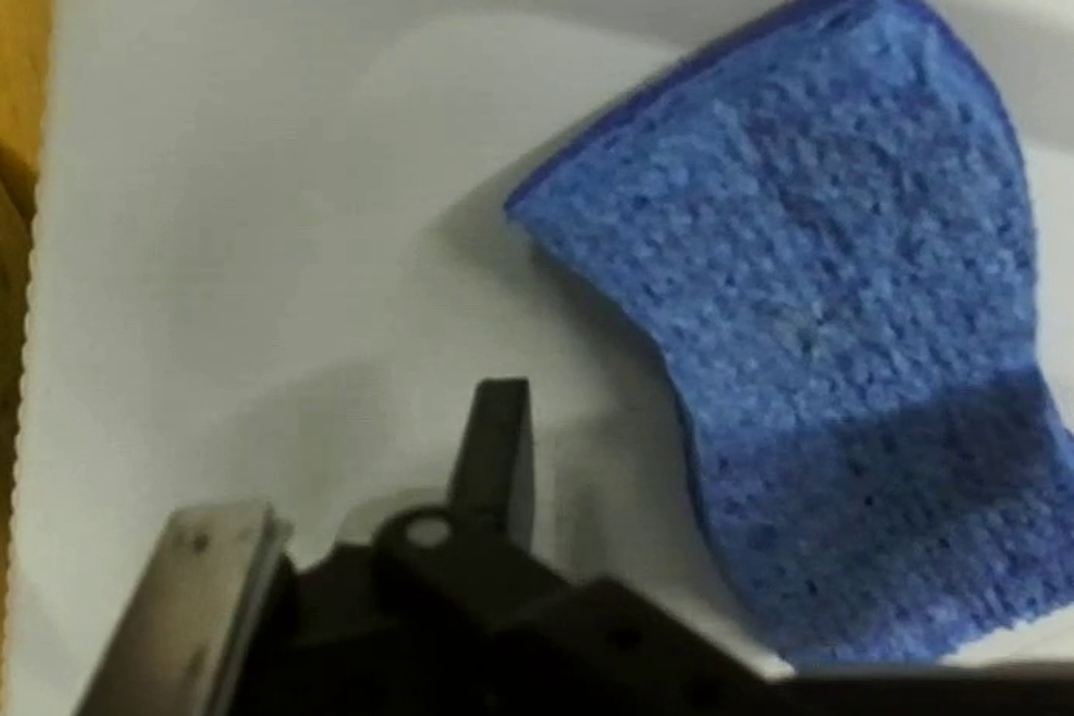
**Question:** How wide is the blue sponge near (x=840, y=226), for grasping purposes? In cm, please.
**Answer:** 6.2 cm

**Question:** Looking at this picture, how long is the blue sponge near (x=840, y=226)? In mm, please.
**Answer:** 108 mm

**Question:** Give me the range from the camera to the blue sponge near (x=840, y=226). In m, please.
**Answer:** 0.165 m

